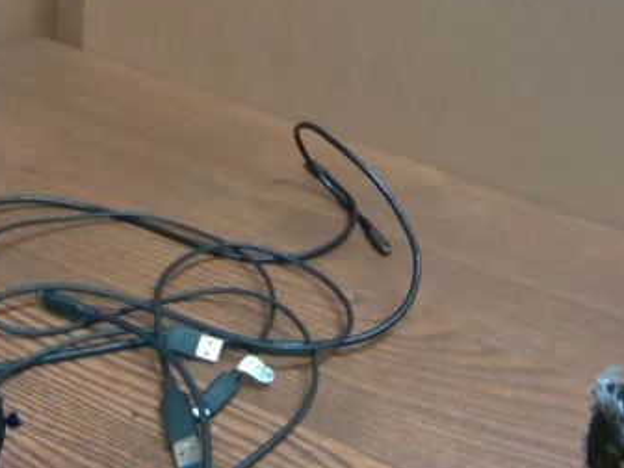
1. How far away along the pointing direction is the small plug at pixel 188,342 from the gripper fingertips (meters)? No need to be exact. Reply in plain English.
The forward offset of the small plug at pixel 188,342 from the gripper's fingertips along the gripper's axis is 0.19 meters.
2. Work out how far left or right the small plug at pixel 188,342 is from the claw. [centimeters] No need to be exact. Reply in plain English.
Lining my fingers up with the small plug at pixel 188,342 takes a sideways move of 6 centimeters to the left.
